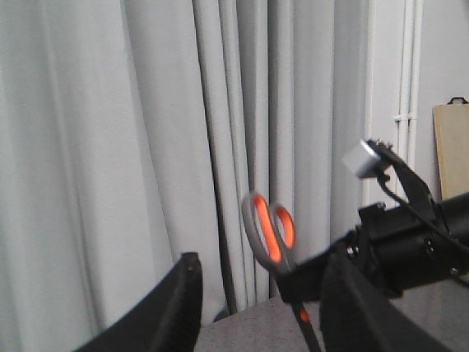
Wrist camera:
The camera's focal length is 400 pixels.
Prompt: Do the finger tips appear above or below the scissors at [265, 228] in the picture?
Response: Below.

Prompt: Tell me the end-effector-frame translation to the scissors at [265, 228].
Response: Right: 0.005 m, down: 0.099 m, forward: 0.207 m.

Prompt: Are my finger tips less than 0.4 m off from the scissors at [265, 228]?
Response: Yes.

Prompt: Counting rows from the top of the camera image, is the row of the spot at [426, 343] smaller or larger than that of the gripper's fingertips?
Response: Larger.

